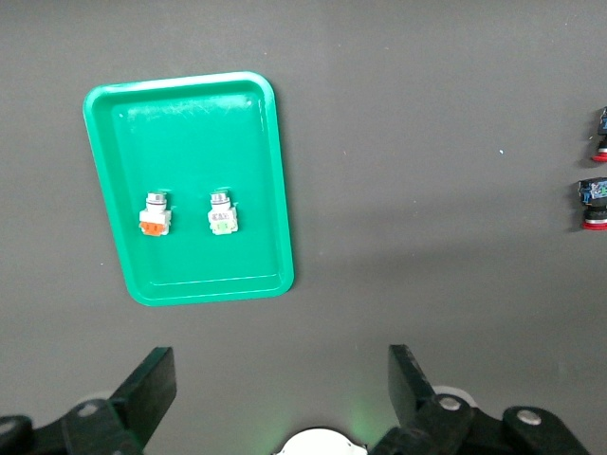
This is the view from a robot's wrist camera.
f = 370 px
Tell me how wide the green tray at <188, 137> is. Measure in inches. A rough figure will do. 10
